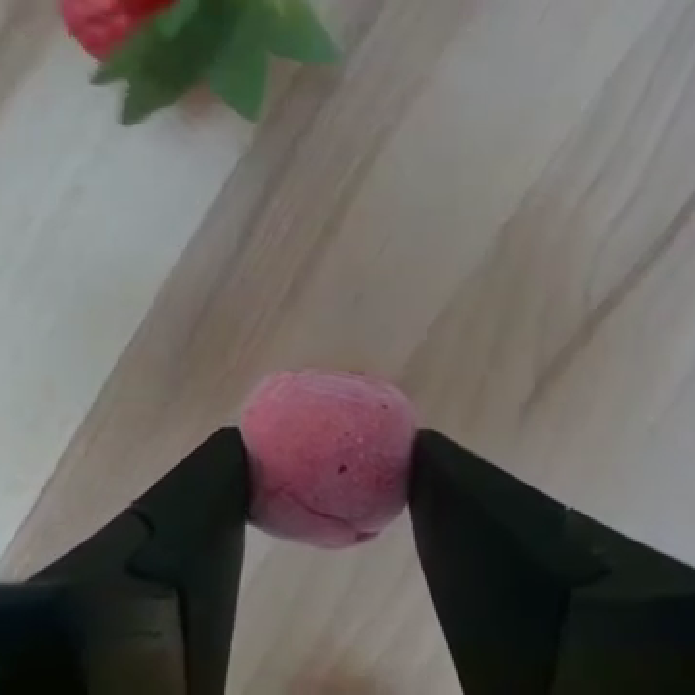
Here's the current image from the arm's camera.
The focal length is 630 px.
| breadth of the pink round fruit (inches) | 1.0 |
